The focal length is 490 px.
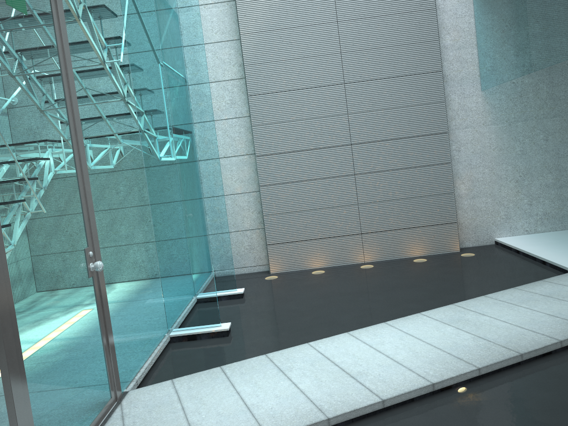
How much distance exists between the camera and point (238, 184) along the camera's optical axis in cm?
529

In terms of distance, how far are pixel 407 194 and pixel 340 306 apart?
1.78 meters

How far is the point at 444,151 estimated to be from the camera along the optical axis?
16.5 ft

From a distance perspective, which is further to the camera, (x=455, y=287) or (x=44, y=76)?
(x=455, y=287)

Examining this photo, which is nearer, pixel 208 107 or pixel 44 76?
pixel 44 76

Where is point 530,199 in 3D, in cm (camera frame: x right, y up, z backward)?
(262, -4, -523)

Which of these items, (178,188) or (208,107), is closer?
(178,188)

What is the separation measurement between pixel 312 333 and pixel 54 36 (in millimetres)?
2306

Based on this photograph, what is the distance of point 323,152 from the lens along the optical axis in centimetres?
507

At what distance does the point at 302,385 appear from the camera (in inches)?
95.0

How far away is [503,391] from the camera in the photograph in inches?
88.0

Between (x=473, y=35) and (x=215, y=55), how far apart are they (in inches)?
106

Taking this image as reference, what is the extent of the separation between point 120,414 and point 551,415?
6.26 ft

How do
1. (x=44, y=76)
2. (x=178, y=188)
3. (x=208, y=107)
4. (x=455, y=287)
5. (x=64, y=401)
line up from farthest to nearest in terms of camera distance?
(x=208, y=107), (x=455, y=287), (x=178, y=188), (x=44, y=76), (x=64, y=401)

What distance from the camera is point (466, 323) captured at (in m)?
2.96

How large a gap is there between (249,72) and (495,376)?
12.0 ft

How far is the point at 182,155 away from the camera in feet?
11.1

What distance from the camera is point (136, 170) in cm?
322

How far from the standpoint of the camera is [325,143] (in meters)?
5.05

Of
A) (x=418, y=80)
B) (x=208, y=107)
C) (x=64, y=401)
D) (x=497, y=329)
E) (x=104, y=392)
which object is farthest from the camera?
(x=418, y=80)

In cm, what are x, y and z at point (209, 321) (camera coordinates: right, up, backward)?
(-53, -89, -346)

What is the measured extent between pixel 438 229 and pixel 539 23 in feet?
7.06

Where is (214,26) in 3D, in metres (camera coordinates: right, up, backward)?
(-0.73, 1.78, -5.17)
